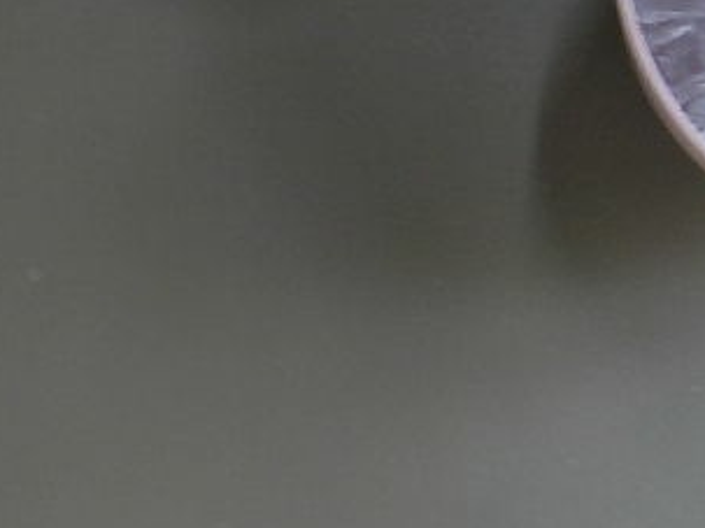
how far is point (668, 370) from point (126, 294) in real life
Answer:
I get 21.5 centimetres.
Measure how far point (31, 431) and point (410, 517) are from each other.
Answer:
About 15.7 centimetres, straight-line.
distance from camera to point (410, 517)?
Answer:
Maybe 42.4 centimetres.
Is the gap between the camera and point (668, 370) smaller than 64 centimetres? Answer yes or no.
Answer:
Yes.
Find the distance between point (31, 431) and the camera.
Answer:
Around 43.6 centimetres.
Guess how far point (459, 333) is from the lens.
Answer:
About 42.7 centimetres from the camera.
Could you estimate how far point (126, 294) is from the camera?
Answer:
That's 43.6 centimetres.
